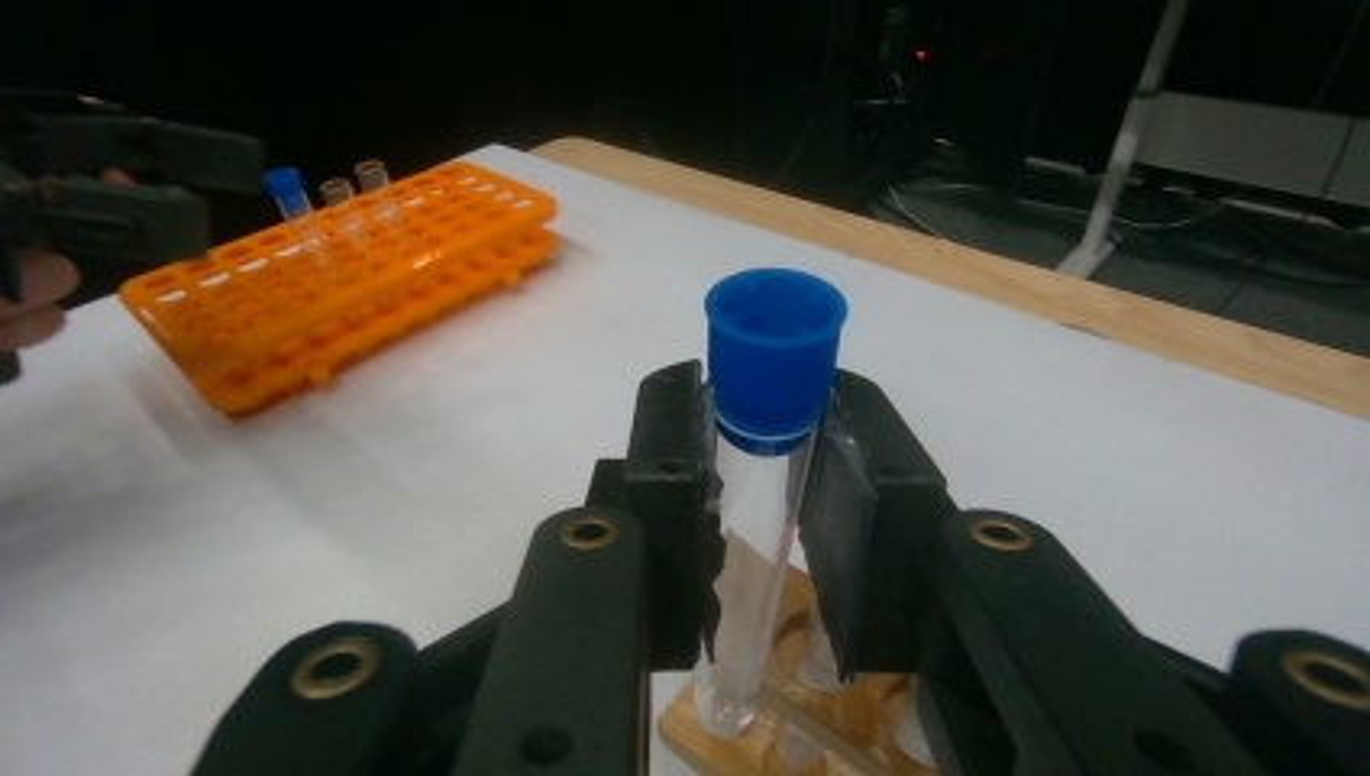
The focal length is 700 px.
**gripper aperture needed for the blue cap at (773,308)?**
1.3 centimetres

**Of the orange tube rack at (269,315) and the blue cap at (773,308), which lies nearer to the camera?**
the blue cap

